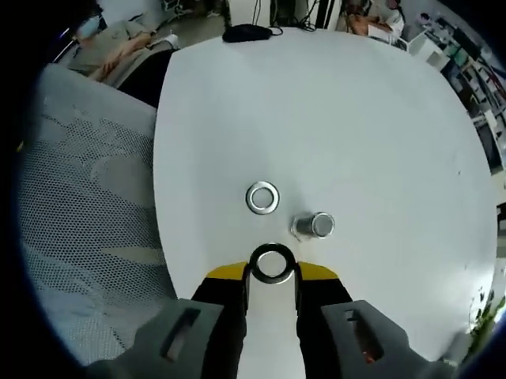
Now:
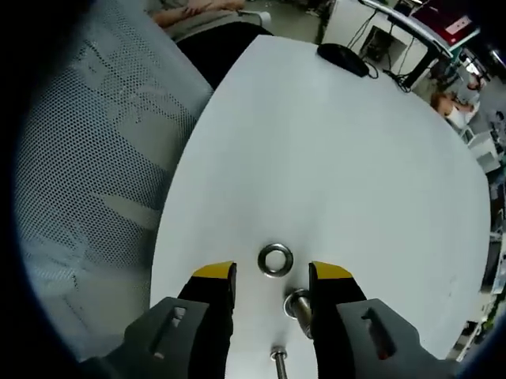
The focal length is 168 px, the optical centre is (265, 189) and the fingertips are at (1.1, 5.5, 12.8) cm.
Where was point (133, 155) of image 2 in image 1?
[119, 204]
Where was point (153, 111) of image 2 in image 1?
[118, 154]
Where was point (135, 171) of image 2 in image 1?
[129, 218]
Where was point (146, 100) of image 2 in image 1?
[108, 146]
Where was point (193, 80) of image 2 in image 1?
[138, 109]
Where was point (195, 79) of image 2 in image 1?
[139, 107]
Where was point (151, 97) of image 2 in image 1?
[111, 141]
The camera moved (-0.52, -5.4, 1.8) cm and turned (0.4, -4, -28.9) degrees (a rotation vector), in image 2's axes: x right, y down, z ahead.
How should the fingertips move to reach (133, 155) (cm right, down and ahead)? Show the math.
Same point in image 1: (119, 204)
Lens distortion: too large to triangulate
Depth by eye ≈ 15.3 cm
Right of the camera ≈ -16.1 cm
Down from the camera ≈ -4.1 cm
From the fingertips = (right, down, depth) − fingertips = (-16.1, -4.1, 15.3) − (1.1, 5.5, 12.8) = (-17.2, -9.6, 2.5) cm
Between the fingers? no
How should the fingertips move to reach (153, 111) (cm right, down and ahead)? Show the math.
Same point in image 1: (118, 154)
Lens distortion: too large to triangulate
Depth by eye ≈ 15.8 cm
Right of the camera ≈ -14.0 cm
Down from the camera ≈ -9.7 cm
From the fingertips = (right, down, depth) − fingertips = (-14.0, -9.7, 15.8) − (1.1, 5.5, 12.8) = (-15.1, -15.2, 3.0) cm
Between the fingers? no
